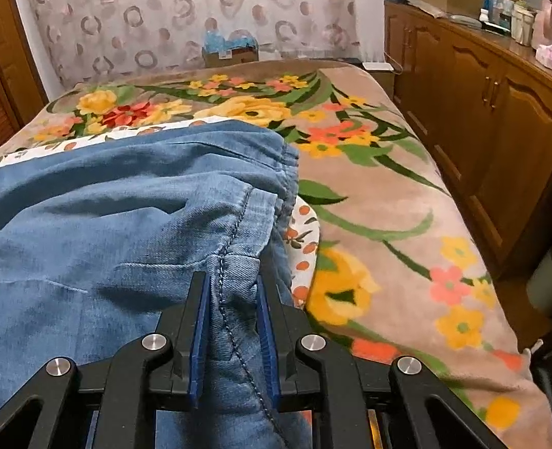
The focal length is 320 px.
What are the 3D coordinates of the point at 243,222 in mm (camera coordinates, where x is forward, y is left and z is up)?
(151, 15, 1)

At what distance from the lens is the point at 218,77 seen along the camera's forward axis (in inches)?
44.79

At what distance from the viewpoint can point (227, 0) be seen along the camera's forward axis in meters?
1.525

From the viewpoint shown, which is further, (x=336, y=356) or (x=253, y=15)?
(x=253, y=15)

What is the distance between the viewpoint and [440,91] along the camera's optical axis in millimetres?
1249

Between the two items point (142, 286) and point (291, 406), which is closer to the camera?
point (291, 406)

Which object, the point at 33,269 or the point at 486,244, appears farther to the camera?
the point at 486,244

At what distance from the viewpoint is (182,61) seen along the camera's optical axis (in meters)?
1.763

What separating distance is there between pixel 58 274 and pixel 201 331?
0.323 ft

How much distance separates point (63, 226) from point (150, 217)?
5.6 cm

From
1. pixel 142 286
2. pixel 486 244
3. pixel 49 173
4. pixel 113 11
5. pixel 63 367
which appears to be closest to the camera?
pixel 63 367

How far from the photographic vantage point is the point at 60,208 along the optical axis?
0.557ft

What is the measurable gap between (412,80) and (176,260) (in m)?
1.754

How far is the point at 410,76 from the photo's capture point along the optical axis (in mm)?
1518

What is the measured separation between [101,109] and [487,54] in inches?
56.78

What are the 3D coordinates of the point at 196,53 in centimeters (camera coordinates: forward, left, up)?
(173.5, 46.8, 104.2)

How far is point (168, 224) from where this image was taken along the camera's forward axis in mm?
147

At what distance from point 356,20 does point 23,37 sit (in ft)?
7.246

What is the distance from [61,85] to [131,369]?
2.508 meters

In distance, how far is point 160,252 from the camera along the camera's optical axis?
0.458 feet

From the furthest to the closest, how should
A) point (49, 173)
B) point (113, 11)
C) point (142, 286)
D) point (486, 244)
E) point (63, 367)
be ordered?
point (113, 11), point (486, 244), point (49, 173), point (142, 286), point (63, 367)

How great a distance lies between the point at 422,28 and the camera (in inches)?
49.23

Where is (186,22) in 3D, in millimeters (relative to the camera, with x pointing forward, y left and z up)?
(1595, 505, 1199)
